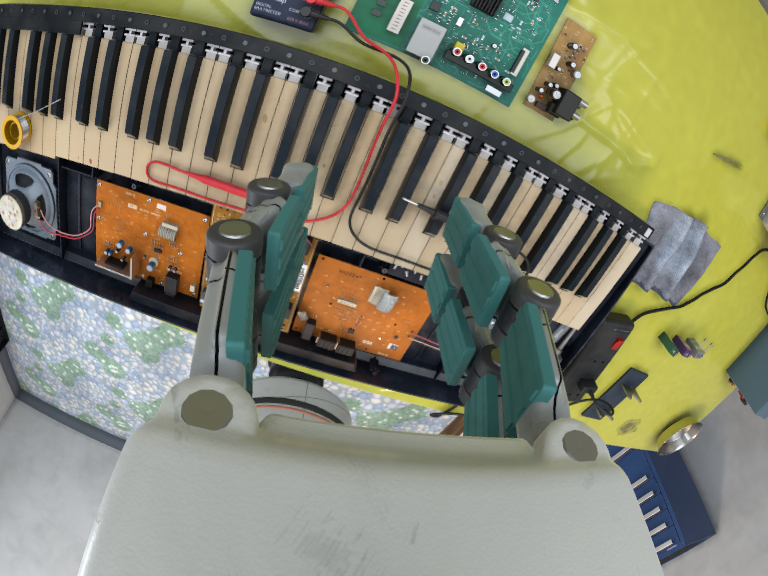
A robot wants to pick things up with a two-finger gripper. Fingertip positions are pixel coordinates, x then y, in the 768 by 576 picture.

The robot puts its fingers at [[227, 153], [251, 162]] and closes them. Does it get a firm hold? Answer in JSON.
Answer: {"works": true}

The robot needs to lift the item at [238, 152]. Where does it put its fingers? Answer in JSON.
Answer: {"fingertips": [[233, 116], [266, 126]]}

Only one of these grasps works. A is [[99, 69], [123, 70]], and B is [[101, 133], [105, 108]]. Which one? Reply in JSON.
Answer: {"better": "A", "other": "finger_hits_object"}

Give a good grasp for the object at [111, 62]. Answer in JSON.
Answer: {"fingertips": [[96, 82], [120, 87]]}

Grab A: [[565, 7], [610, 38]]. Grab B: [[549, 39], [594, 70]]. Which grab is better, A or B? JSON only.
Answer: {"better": "B", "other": "misses"}

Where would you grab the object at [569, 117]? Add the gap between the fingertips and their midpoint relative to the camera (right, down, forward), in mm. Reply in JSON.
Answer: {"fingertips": [[535, 71], [588, 113]], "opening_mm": 81, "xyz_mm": [193, -211, 345]}

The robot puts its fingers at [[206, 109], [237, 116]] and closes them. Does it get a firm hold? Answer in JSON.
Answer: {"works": true}

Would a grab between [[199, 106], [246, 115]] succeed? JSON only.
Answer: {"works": false, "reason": "blocked"}

